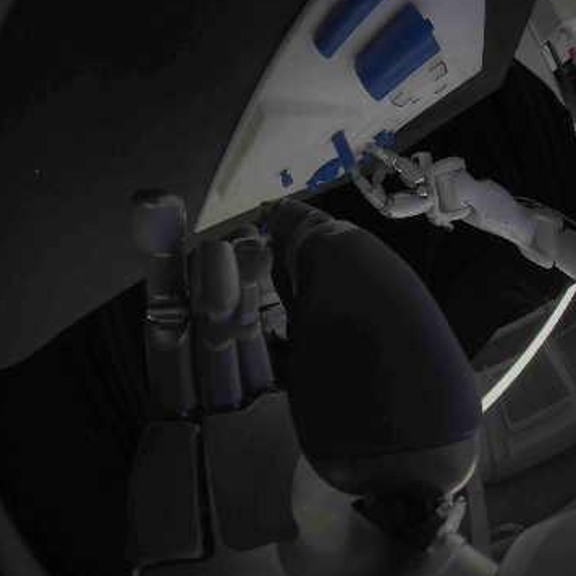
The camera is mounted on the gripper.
How far is point (207, 89) from me, looking through this camera? Roughly is fine.
Around 98 mm.
How far is point (243, 104) from me, looking through this camera? Roughly is fine.
Around 124 mm.
How far is point (355, 117) from me, looking through this camera? Roughly is fine.
Around 211 mm.
How far is point (217, 160) from me, looking through this camera? Roughly is fine.
Around 173 mm.
How far is point (170, 177) from me, looking through this camera? Roughly is fine.
Around 154 mm.
How far is point (306, 133) from me, looking through this camera? Roughly is fine.
Around 192 mm.
Point (355, 117) to point (170, 177), how far? Roughly is fine.
Around 201 mm.
